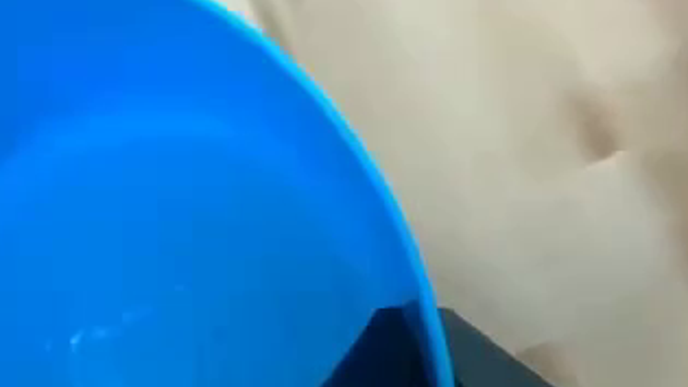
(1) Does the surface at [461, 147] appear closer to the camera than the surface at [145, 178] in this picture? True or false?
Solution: False.
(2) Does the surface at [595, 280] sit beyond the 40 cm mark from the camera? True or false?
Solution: False.
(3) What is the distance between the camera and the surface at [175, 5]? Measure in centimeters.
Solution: 9.8 cm.
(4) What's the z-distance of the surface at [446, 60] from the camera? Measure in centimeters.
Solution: 22.9 cm.
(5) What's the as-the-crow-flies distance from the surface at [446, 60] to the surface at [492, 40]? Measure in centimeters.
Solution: 1.6 cm.
